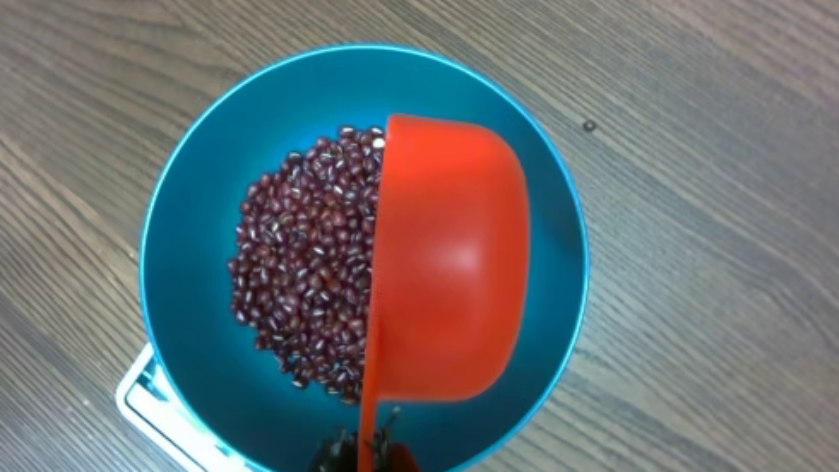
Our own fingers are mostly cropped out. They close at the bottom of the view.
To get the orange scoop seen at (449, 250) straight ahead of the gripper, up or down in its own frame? Up
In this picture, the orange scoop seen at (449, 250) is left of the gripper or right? Right
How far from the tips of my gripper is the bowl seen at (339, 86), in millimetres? About 175 mm
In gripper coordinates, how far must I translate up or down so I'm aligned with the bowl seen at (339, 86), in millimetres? Up: 43 mm
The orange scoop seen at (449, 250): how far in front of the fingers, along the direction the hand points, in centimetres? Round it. About 2 cm
